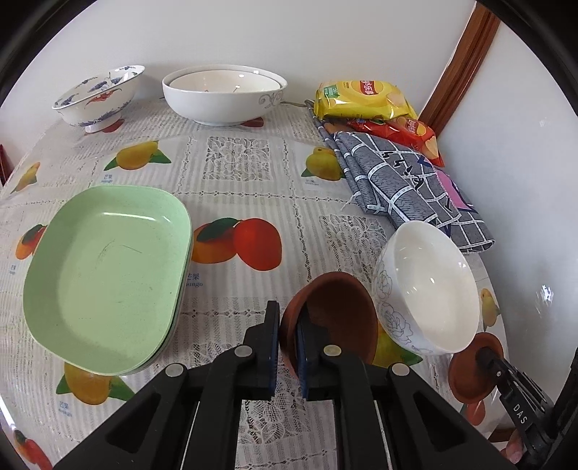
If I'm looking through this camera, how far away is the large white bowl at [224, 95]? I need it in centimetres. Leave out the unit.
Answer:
21
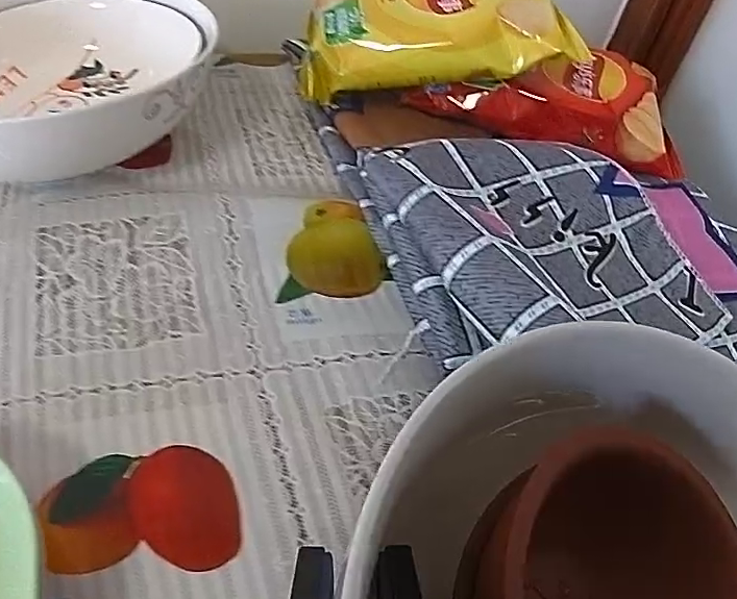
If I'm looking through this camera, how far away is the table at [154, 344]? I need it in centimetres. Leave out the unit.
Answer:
27
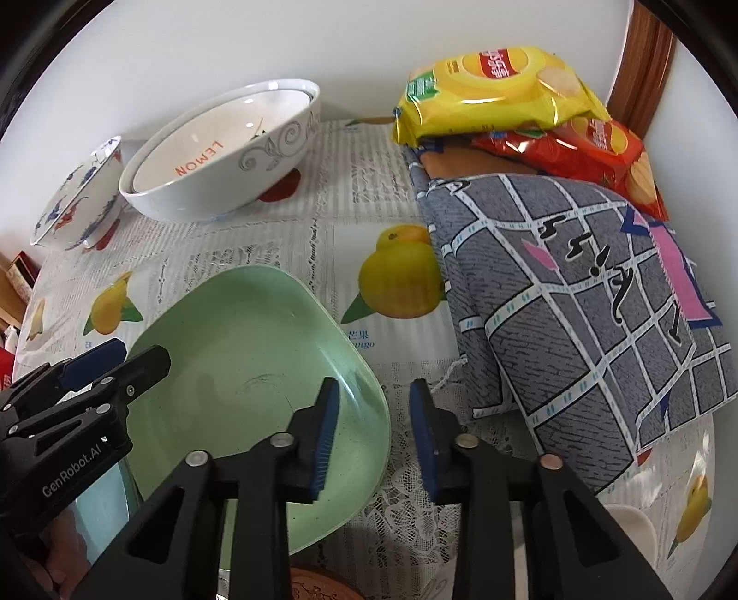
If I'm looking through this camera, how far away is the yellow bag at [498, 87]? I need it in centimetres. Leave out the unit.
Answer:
15
